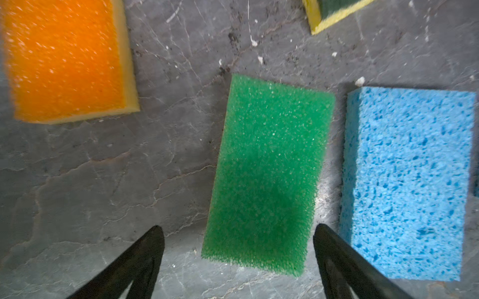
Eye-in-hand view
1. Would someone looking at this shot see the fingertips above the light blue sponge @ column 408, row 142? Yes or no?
no
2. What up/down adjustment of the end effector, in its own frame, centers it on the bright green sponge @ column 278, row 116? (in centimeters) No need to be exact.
up 5 centimeters
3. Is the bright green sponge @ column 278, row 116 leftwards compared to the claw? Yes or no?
no
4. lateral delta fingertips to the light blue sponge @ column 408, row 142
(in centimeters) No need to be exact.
right 11 centimeters
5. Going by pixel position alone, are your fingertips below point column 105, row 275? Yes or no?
no
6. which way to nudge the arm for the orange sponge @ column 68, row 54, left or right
left
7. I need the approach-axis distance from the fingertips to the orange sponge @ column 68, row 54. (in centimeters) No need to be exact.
approximately 5 centimeters
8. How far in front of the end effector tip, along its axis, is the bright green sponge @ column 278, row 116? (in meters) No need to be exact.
approximately 0.04 meters
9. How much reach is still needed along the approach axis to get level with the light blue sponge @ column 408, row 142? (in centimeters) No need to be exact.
approximately 4 centimeters
